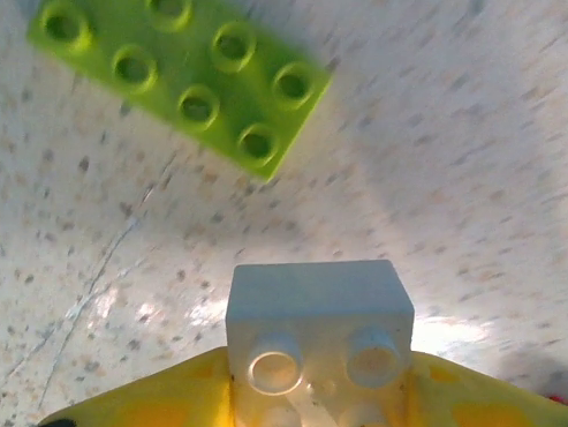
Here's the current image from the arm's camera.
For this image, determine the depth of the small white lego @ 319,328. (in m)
0.079

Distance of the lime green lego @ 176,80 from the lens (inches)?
4.1

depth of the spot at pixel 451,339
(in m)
0.141

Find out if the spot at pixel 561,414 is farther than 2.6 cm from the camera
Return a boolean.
True

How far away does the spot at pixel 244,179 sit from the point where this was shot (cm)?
12.3

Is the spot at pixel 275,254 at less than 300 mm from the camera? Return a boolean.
True

